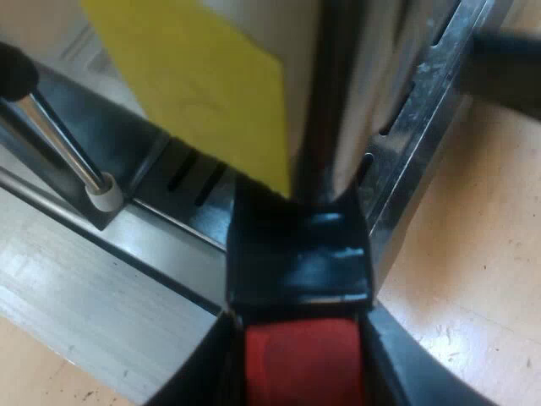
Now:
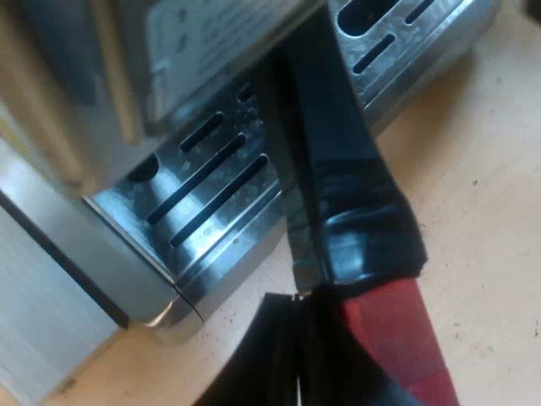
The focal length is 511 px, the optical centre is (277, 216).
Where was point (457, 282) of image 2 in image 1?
out of view
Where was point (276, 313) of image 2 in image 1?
on the gripper
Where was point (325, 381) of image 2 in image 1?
on the gripper
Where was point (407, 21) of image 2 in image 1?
out of view
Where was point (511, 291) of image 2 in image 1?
out of view
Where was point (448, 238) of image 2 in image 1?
out of view
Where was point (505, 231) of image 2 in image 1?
out of view
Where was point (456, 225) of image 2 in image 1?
out of view
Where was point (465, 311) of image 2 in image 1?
out of view
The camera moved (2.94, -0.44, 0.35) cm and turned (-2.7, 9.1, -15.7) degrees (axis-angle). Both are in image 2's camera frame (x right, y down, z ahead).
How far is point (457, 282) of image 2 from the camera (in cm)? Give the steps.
In image 1: out of view, so can't triangulate
Depth ~ 33.2 cm
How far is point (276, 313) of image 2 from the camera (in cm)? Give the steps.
In image 1: it moves with the camera, so can't triangulate
Depth ~ 10.4 cm
